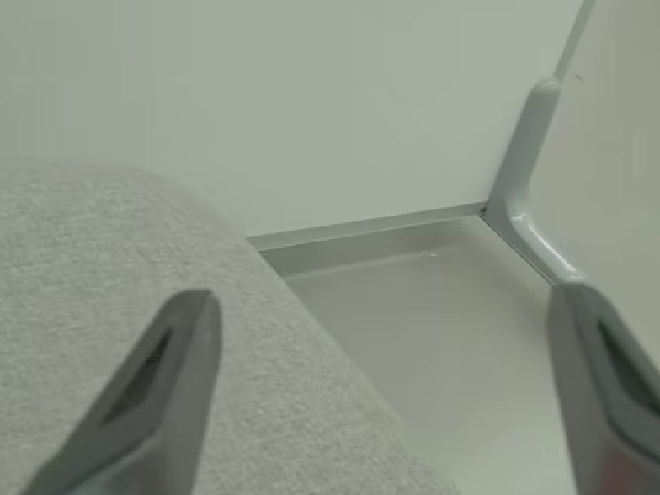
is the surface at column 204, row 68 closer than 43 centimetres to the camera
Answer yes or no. no
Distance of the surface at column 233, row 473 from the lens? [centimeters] Maybe 24.9 centimetres.
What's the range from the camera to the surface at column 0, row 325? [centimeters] Looks like 27.8 centimetres.
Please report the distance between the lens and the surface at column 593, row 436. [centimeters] Roughly 8.6 centimetres.
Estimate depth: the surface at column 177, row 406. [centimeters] It's about 9.0 centimetres away.
